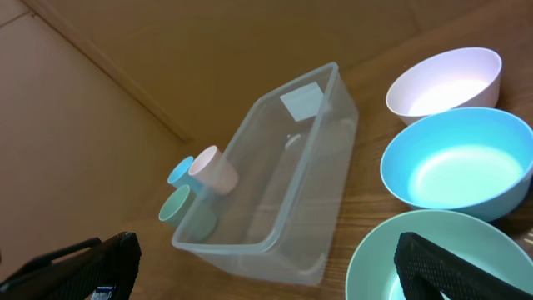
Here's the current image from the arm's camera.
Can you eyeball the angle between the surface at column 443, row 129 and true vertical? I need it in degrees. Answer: 11
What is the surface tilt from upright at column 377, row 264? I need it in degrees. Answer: 19
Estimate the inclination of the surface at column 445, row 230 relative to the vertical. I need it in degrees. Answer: 14
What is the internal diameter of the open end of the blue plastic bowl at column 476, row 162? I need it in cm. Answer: 11.2
